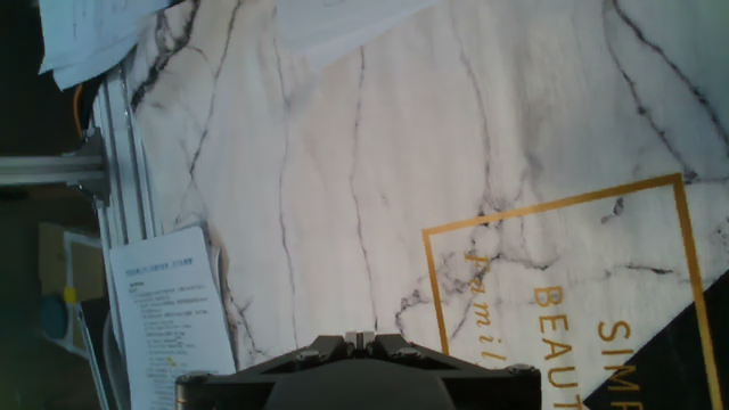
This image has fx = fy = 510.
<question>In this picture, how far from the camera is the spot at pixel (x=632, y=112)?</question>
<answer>30.3 centimetres</answer>
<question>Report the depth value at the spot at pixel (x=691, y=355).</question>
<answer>29.8 centimetres</answer>
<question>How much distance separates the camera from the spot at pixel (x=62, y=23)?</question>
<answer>65.9 centimetres</answer>
